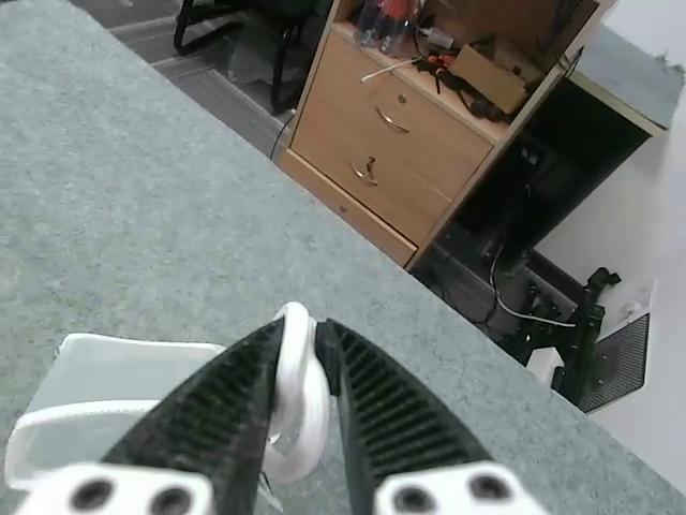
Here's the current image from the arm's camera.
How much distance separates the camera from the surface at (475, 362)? 51.7 centimeters
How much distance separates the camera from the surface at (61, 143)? 51.0 centimeters
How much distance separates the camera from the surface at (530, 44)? 121.0 centimeters
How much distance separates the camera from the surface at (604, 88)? 112.1 centimeters
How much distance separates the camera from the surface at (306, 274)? 51.4 centimeters
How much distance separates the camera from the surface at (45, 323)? 39.8 centimeters
